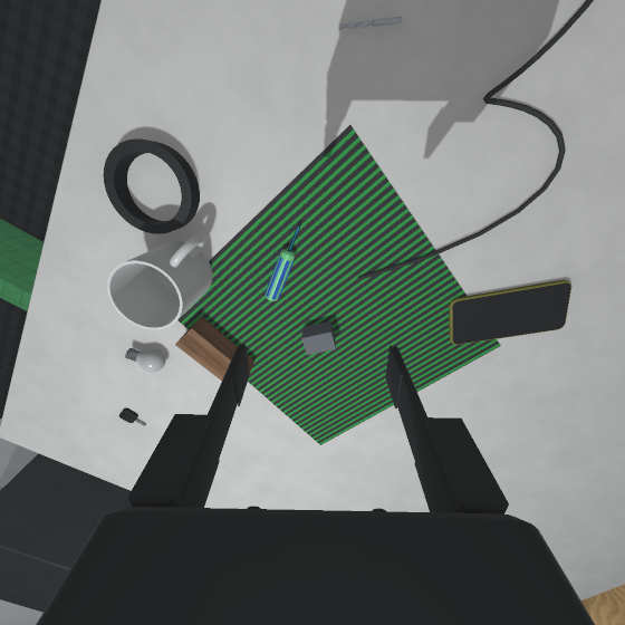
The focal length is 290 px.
L/R offset to the block at (209,347) from the tips, in mm? Tell me briefly.
=> 150 mm left or so.
Lateral offset direction of the screwdriver at (281,271) relative to the TCP: left or right? Tell me briefly.
=> left
How far would the fingers have to move in a straight line to touch the mug, in mm? Tell me briefly.
=> Around 306 mm to the mug.
Could you work out how far sideways the hand has to go to line up with pixel (211,49), in mm? Tell me briefly.
=> Close to 109 mm left.
how far from the roll of tape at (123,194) are the gripper tips right now
Answer in mm. Tell me briefly.
=> My estimate: 330 mm.
